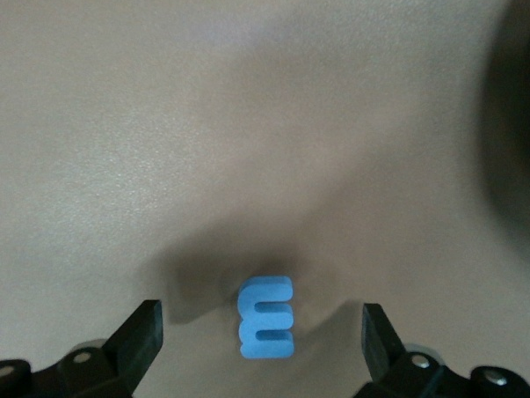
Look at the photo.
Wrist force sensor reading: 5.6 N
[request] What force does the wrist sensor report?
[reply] The wrist sensor reports a force of 5.6 N.
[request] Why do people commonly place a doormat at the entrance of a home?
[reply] People place a doormat there so that dirt and moisture can be wiped from shoes before entering.
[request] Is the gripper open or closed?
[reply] Open
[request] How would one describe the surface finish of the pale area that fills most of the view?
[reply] Smooth with a slight sheen
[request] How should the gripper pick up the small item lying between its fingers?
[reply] It should close gently on the item's opposite sides so that it does not slip or tip.
